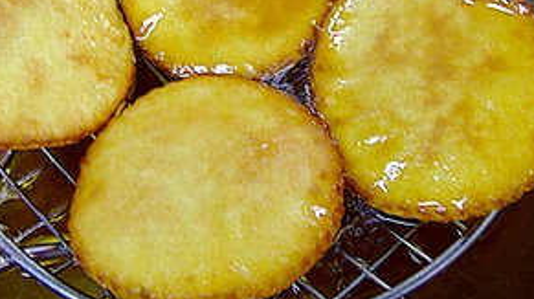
Q: Give me the depth of the browned crust on pancake at 208,195. Roughly is fine. Spell it out.
A: three hundred thirty-three millimetres
